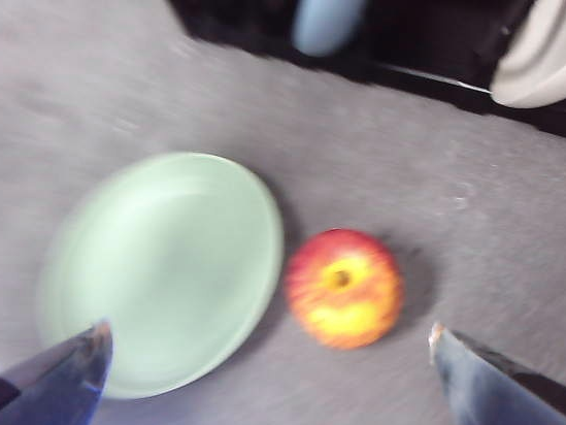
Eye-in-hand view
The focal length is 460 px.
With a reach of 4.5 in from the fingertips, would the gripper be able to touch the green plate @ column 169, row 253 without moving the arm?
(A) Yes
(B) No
B
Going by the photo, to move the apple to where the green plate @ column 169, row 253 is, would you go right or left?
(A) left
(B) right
A
